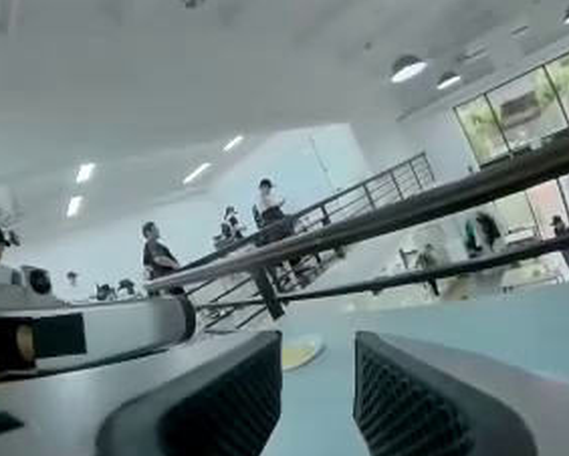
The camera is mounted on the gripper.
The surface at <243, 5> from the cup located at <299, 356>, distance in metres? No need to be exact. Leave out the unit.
3.9
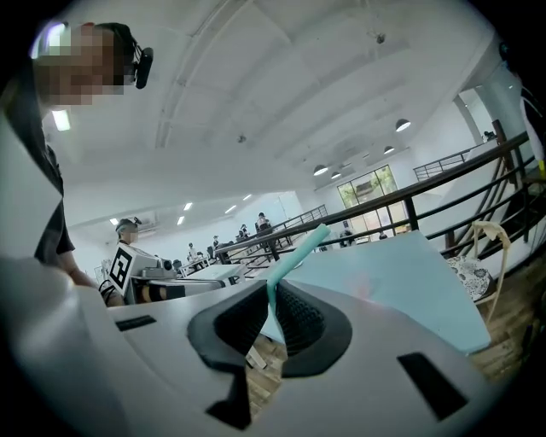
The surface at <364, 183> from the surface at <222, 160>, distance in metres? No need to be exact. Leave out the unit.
6.8
